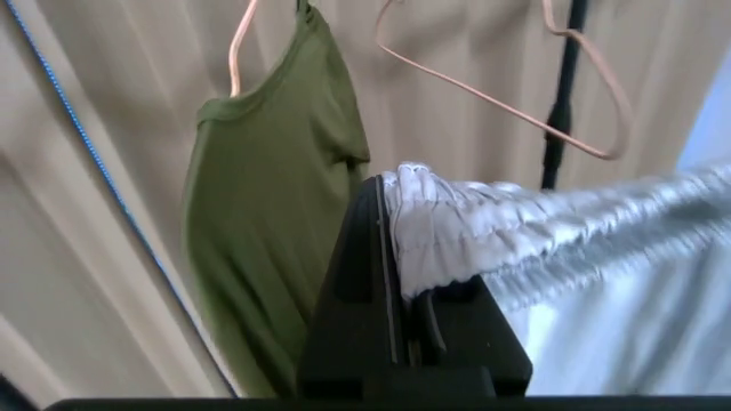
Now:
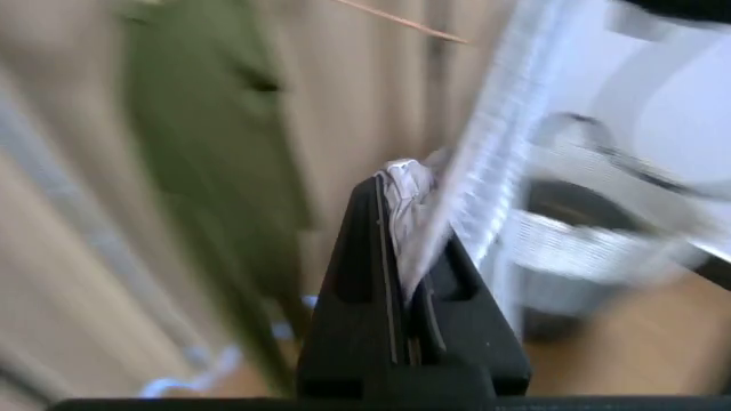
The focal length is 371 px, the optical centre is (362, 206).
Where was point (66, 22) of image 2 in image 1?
[178, 83]
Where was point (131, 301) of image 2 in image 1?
[188, 352]
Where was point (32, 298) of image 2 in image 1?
[102, 333]
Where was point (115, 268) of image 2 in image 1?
[179, 318]
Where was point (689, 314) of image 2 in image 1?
out of view
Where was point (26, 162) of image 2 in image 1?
[119, 209]
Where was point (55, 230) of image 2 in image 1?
[132, 273]
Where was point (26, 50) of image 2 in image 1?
[140, 108]
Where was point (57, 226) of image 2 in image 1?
[134, 270]
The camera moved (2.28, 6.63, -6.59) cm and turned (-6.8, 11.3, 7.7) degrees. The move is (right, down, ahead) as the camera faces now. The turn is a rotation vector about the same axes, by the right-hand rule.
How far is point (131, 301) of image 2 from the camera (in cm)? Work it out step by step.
Match in image 1: (188, 352)
Lens distortion: small
With the camera's turn undone = (188, 352) rotated by (6.8, -11.3, -7.7) degrees = (120, 345)
Shift in y = 345 − 301 = 44 px
Pixels from centre = 345 − 206 = 139 px
Depth = (focal length × move down − pixels from centre × move ahead) ÷ shift = (371 × 6.63 − 139 × (-6.59)) ÷ 44 = (2459.73 − (-916.01)) ÷ 44 = 3375.74 ÷ 44 = 76.7 cm
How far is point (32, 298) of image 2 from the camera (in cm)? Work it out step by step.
Match in image 1: (102, 333)
Lens distortion: small
With the camera's turn undone = (102, 333) rotated by (6.8, -11.3, -7.7) degrees = (10, 346)
Shift in y = 346 − 298 = 48 px
Pixels from centre = 346 − 206 = 140 px
Depth = (focal length × move down − pixels from centre × move ahead) ÷ shift = (371 × 6.63 − 140 × (-6.59)) ÷ 48 = (2459.73 − (-922.6)) ÷ 48 = 3382.33 ÷ 48 = 70.5 cm
